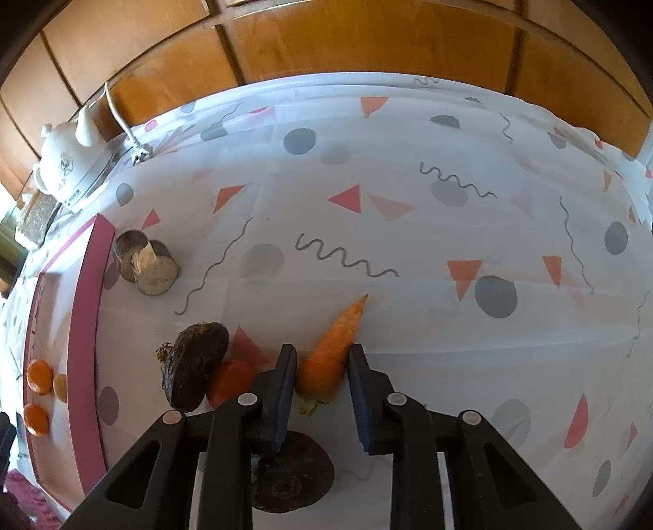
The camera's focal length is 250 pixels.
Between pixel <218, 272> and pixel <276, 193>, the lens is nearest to pixel <218, 272>.
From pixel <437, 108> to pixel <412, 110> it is 1 in.
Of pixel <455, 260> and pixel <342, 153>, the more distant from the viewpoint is pixel <342, 153>.
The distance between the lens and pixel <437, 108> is 7 in.
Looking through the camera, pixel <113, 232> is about 8 in away.
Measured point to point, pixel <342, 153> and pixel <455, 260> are 5 in apart.
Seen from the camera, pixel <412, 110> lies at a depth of 7 in.
